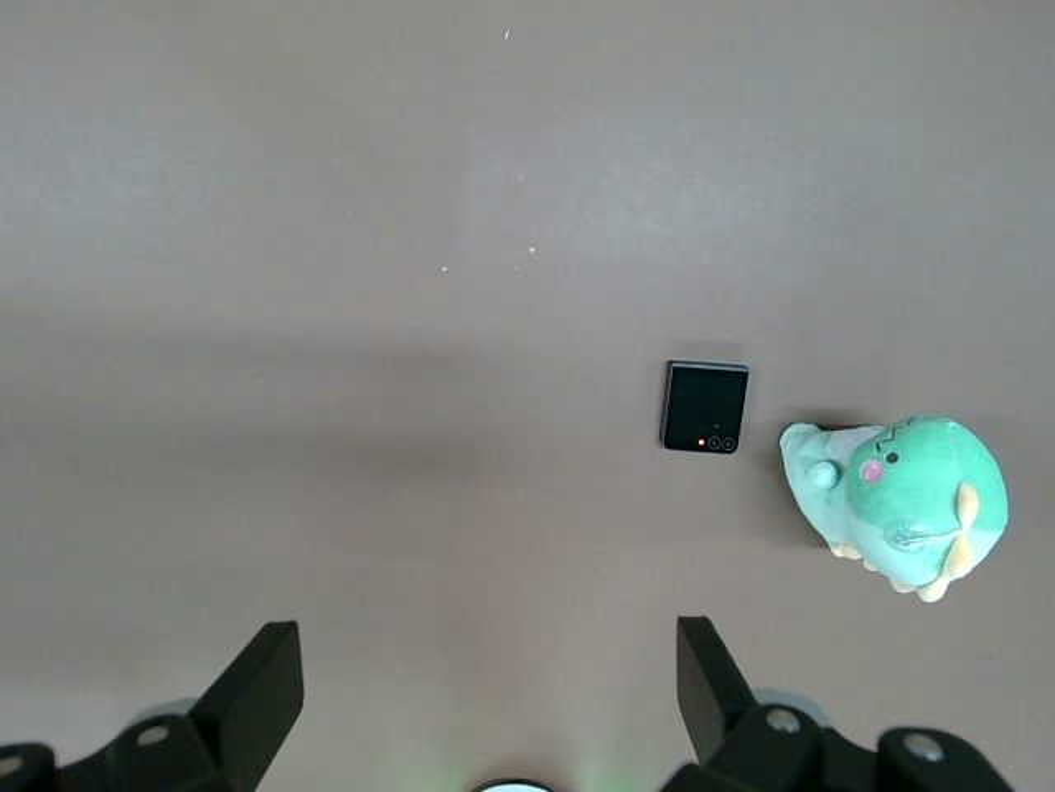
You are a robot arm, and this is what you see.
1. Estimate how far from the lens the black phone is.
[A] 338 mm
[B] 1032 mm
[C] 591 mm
C
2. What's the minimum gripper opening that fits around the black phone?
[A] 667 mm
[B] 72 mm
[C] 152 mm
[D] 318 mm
B
